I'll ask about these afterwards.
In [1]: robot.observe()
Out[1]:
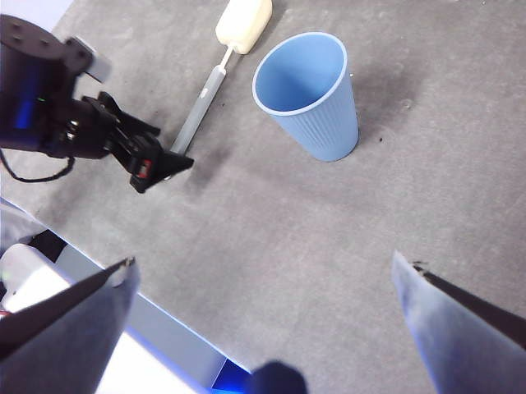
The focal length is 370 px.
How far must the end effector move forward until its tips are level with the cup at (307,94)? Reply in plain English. The cup at (307,94) lies ahead of the gripper tips, along the gripper axis, by 10.7in.
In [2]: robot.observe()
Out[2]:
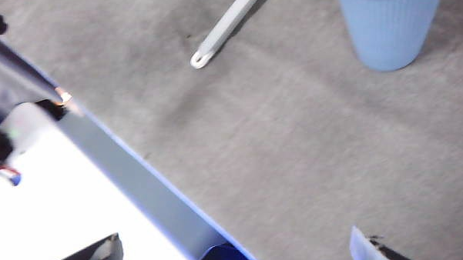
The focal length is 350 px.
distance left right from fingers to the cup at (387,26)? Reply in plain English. The left/right gap between the gripper fingers and the cup at (387,26) measures 4.3in right.
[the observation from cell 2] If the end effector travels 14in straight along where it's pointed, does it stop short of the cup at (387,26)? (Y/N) N
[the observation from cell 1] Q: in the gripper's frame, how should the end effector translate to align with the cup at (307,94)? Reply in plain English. The alignment correction needed for the cup at (307,94) in the gripper's own frame is 1.6in right and 1.3in up.
